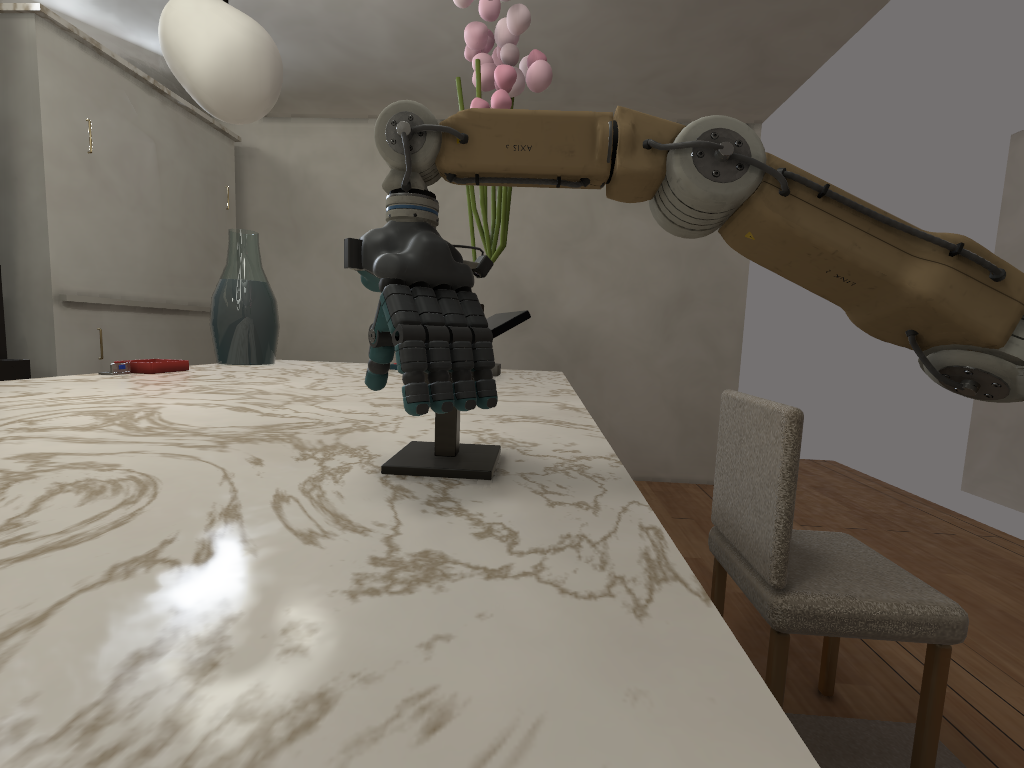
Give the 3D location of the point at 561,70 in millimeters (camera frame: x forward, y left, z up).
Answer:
(2770, -295, 1871)

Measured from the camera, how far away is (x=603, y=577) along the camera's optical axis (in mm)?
352

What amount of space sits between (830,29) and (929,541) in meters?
2.84

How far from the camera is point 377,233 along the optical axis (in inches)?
19.47

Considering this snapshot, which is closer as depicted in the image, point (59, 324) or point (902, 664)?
point (902, 664)

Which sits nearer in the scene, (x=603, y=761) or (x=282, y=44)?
(x=603, y=761)

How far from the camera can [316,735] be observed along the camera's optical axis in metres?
0.21

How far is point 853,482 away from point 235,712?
15.443 feet

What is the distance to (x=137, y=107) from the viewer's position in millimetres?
2621

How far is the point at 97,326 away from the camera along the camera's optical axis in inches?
96.12

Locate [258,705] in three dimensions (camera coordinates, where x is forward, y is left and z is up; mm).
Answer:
(221, 121, -153)

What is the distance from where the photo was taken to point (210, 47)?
1.39 m

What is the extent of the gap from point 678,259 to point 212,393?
10.419ft

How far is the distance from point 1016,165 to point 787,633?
441.4 centimetres

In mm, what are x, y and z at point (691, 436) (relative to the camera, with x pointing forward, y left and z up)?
(3592, -1389, -406)

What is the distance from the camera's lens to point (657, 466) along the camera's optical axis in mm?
3631

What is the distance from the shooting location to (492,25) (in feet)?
7.84

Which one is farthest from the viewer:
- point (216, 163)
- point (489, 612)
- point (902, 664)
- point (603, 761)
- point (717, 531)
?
point (216, 163)

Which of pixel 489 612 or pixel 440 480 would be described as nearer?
pixel 489 612

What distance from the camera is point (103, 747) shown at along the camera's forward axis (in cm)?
19.6

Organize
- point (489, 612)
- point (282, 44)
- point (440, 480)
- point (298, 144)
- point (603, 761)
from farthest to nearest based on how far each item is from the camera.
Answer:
1. point (298, 144)
2. point (282, 44)
3. point (440, 480)
4. point (489, 612)
5. point (603, 761)

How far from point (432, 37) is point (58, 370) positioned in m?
2.54

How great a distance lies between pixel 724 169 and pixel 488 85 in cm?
133.1
